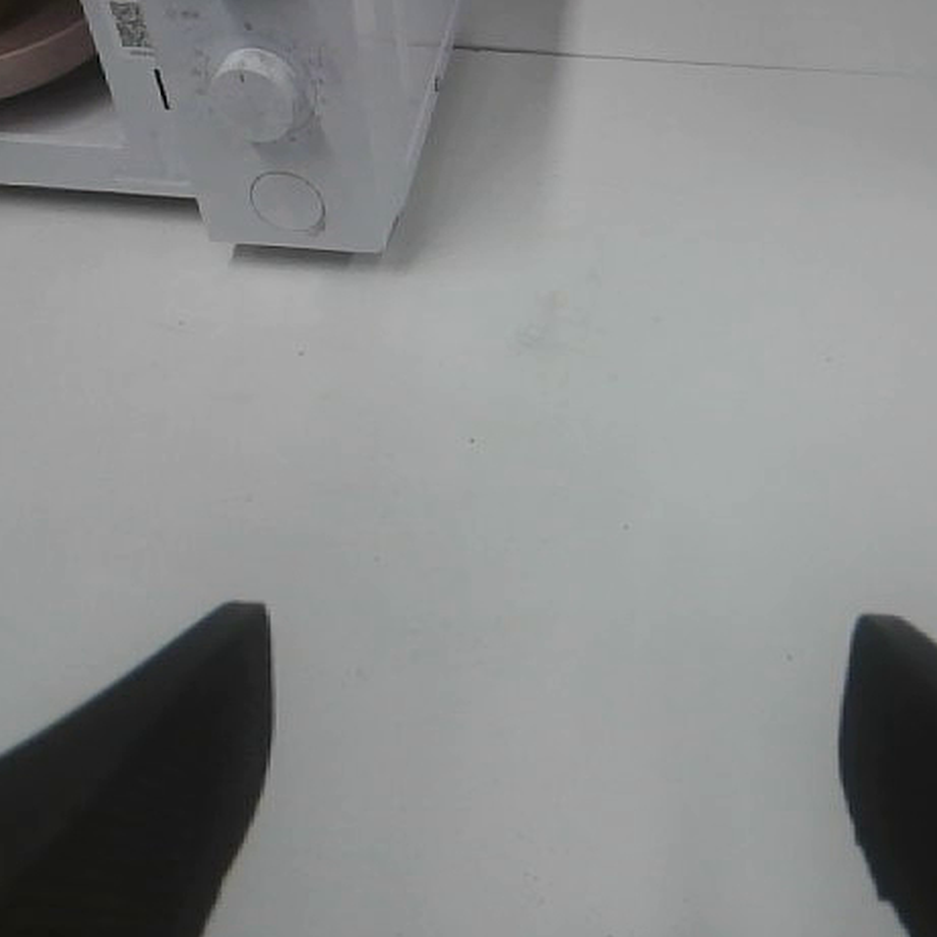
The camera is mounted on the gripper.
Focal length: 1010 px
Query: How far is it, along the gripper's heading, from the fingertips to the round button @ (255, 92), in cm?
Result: 35.8cm
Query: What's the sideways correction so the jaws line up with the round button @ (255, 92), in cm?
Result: left: 12.6cm
